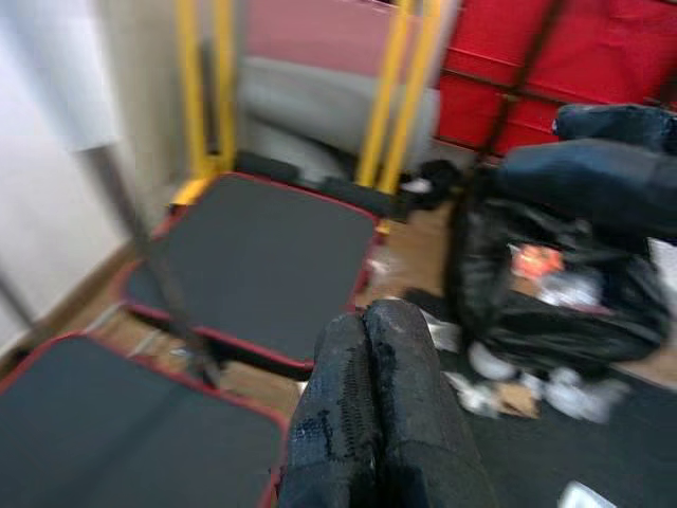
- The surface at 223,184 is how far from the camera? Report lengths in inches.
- 26 inches
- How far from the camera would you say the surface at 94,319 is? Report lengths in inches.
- 40 inches
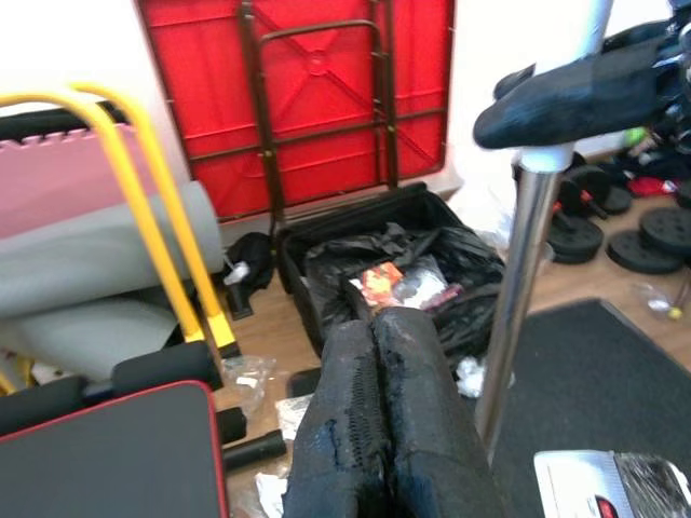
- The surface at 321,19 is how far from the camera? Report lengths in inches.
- 45 inches
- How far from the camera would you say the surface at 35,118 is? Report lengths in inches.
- 42 inches
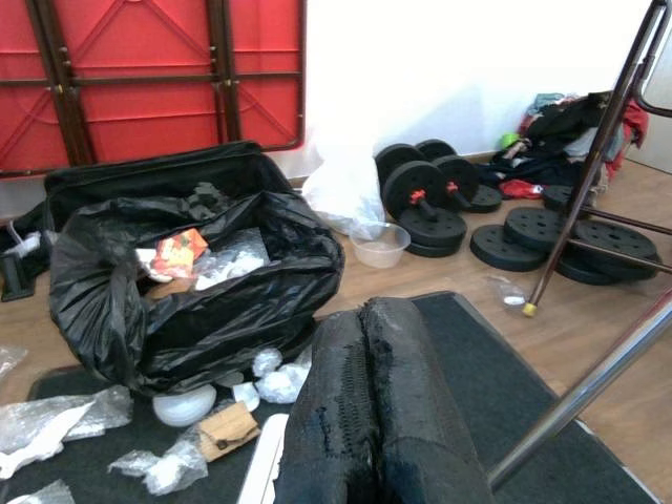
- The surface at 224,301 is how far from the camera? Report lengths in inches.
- 29 inches
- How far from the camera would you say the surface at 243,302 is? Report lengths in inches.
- 30 inches
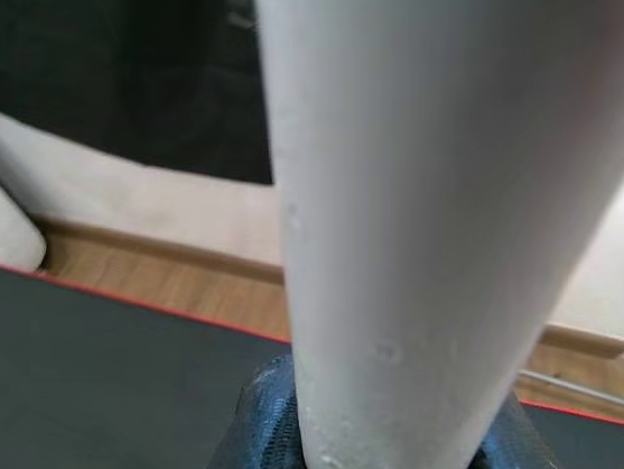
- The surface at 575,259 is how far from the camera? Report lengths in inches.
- 2 inches
